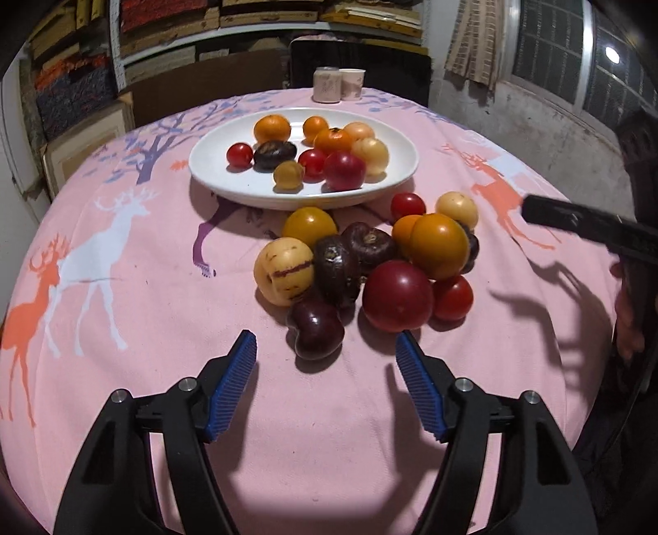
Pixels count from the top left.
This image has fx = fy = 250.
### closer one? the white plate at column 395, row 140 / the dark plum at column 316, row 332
dark plum

